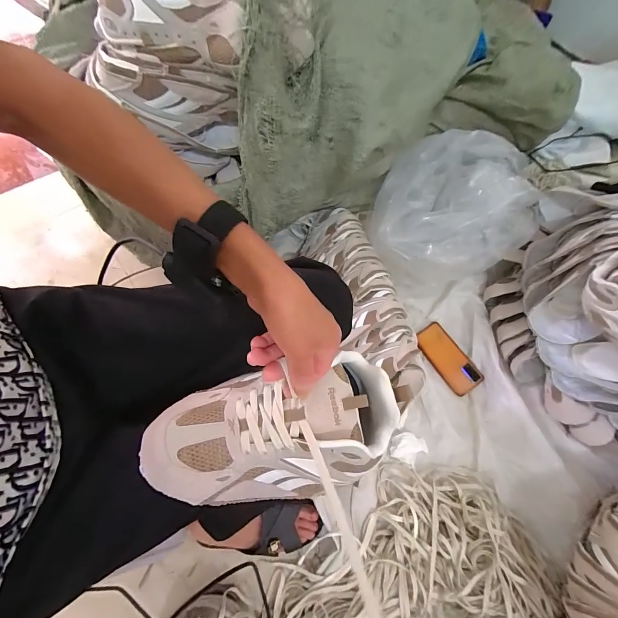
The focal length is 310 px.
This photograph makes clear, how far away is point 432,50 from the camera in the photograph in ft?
1.562

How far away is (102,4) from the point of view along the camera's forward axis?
0.395 m

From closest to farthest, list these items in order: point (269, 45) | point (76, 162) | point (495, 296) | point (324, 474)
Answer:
point (76, 162), point (324, 474), point (269, 45), point (495, 296)

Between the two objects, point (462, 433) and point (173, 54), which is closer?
point (173, 54)

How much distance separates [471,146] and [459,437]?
0.621 meters

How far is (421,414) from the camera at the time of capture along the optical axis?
0.663 metres

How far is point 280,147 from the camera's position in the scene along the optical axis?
456 millimetres

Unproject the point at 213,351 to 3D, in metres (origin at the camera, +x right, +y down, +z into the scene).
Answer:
(-0.104, 0.047, 0.342)

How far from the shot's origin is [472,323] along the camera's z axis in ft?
2.398

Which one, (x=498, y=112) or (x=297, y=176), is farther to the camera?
(x=498, y=112)

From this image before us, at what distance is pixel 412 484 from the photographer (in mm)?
607

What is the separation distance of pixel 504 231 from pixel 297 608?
801 mm

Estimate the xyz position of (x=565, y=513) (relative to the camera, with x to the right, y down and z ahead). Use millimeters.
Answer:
(471, 376, 574)

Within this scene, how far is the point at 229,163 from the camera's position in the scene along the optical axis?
537 millimetres

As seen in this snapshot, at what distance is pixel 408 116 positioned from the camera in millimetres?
527

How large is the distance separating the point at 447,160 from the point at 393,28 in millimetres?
240

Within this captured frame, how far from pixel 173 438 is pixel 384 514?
18.73 inches

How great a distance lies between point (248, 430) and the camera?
28.7 centimetres

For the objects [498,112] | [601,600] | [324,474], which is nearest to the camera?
[324,474]

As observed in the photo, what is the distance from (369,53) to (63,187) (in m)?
0.815

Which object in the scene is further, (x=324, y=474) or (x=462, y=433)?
(x=462, y=433)

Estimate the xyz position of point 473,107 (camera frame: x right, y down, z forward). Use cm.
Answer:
(43.6, -53.2, 82.5)

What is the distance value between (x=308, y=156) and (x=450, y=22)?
276 mm
